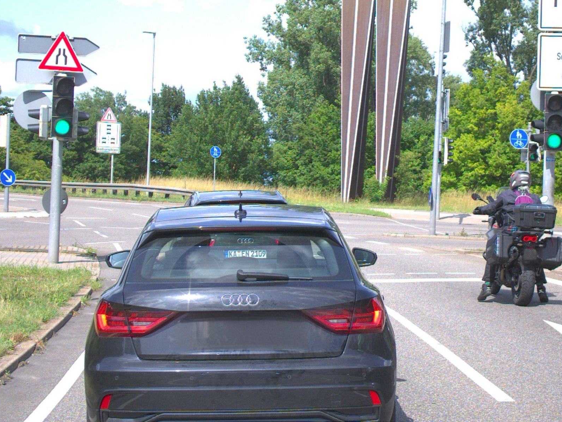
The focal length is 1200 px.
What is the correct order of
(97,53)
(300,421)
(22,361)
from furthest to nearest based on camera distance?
(97,53)
(22,361)
(300,421)

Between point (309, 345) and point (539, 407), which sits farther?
point (539, 407)

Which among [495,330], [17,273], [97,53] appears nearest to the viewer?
[495,330]

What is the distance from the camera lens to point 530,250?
1480cm

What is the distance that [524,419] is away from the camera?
26.3 feet

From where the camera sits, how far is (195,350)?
6091 millimetres

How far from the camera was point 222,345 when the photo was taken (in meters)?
6.19

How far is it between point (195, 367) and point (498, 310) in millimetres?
9135

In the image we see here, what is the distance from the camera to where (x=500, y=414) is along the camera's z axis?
8.17m

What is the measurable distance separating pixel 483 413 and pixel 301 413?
99.1 inches

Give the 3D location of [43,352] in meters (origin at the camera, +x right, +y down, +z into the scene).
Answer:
(-2.17, 1.28, 11.05)

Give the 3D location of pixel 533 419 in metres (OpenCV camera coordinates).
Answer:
(1.68, 1.38, 8.02)

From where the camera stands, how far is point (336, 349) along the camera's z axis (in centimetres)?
624

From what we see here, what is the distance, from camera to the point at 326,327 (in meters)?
6.15

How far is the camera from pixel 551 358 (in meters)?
10.8

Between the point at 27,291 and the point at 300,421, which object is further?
the point at 27,291

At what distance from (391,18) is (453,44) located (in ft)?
96.9

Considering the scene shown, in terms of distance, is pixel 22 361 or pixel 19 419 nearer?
pixel 19 419

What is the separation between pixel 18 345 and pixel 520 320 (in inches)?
233

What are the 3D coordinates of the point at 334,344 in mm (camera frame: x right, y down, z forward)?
(279, 686, 6212)

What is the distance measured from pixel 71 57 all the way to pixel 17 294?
27.0 feet

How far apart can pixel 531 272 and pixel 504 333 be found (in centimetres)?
269

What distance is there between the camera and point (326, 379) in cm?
615
